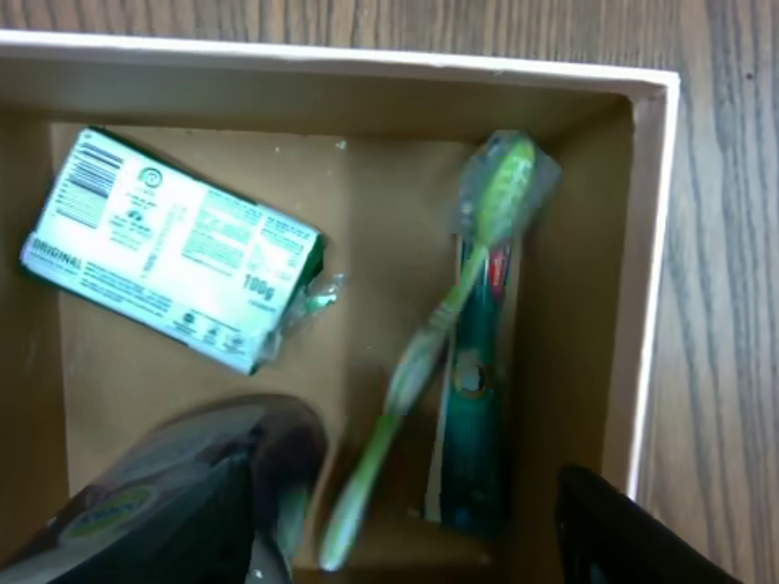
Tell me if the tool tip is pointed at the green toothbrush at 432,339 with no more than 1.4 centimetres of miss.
no
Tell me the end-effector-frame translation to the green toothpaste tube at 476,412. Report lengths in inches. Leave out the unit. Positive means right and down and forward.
1.0, 2.2, 3.5
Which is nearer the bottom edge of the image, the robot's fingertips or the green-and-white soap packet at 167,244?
the robot's fingertips
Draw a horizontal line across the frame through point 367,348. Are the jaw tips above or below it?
below
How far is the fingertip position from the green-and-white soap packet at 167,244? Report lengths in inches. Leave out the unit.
4.9
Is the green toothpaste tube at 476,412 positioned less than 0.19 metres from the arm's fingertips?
yes
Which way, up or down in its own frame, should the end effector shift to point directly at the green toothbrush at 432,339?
down
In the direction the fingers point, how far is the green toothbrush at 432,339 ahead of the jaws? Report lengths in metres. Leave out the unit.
0.104
